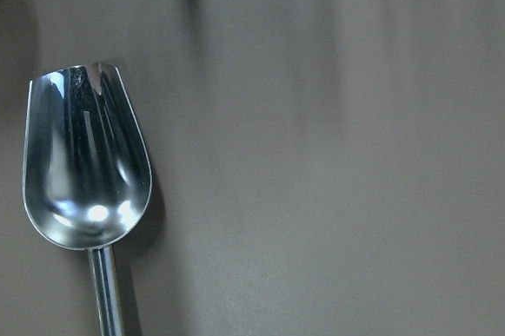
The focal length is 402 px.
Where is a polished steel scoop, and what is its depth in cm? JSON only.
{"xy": [87, 176], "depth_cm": 31.3}
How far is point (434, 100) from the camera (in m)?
0.34
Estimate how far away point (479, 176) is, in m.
0.34
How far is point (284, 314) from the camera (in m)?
0.35
